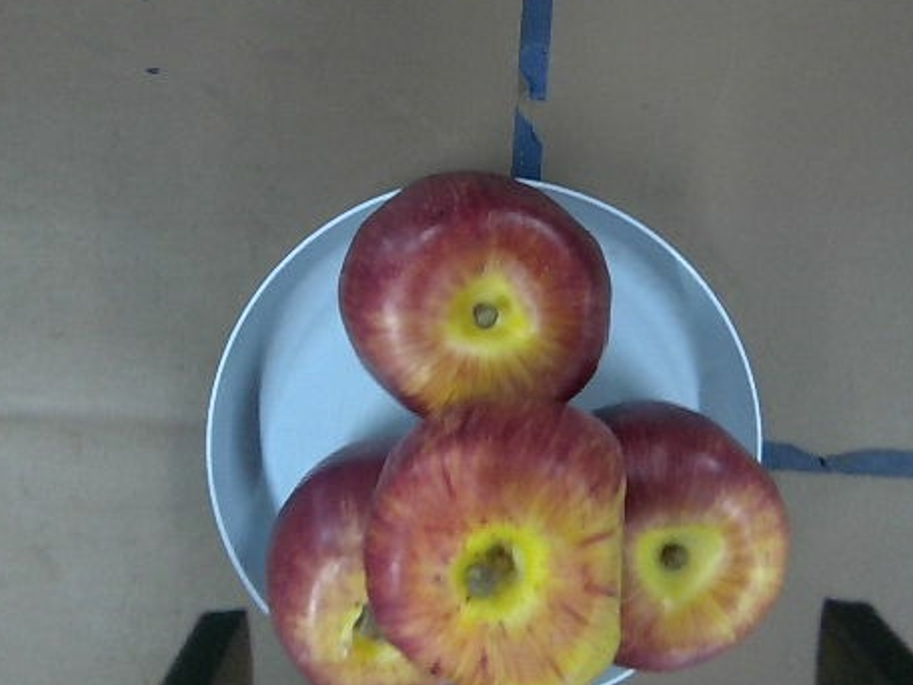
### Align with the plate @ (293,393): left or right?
Left.

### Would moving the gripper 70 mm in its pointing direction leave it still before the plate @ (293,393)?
Yes.

